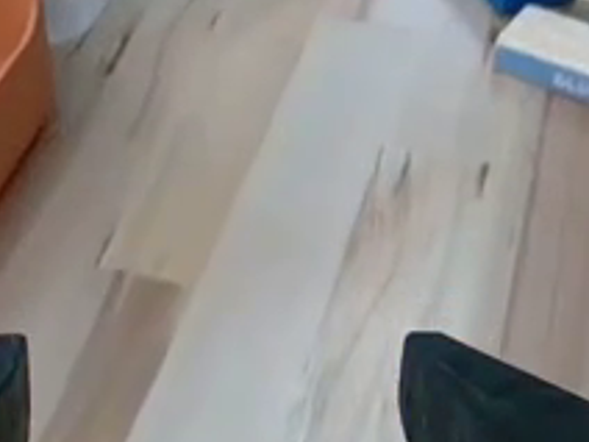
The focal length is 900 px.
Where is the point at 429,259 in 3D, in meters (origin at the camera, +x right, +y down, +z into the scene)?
(0.042, 0.013, 0.310)

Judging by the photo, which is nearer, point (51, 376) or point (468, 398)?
point (468, 398)

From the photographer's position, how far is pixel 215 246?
0.318m

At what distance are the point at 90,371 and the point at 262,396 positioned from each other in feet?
0.186

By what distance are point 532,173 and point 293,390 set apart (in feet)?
0.388

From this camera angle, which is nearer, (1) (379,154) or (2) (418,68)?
(1) (379,154)

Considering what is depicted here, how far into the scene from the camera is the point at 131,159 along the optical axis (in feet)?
1.144

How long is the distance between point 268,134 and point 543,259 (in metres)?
0.110

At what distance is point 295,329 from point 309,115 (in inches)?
3.91

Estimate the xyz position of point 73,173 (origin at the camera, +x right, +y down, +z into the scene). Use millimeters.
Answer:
(-87, -19, 345)

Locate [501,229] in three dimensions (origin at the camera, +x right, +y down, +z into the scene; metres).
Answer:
(0.067, 0.003, 0.316)

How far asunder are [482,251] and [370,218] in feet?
0.126

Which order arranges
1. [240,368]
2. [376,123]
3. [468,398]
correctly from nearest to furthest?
[468,398], [240,368], [376,123]

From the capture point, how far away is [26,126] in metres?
0.340

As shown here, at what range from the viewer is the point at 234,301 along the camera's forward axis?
30.2 cm

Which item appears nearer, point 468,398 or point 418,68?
point 468,398

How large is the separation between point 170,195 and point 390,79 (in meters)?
0.101

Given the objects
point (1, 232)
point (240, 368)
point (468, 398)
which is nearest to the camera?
point (468, 398)

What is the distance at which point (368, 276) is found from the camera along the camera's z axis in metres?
0.307

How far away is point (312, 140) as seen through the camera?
34.9cm

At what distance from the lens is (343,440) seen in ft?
0.881

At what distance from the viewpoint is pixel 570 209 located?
0.320 meters

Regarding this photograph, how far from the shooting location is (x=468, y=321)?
294 mm
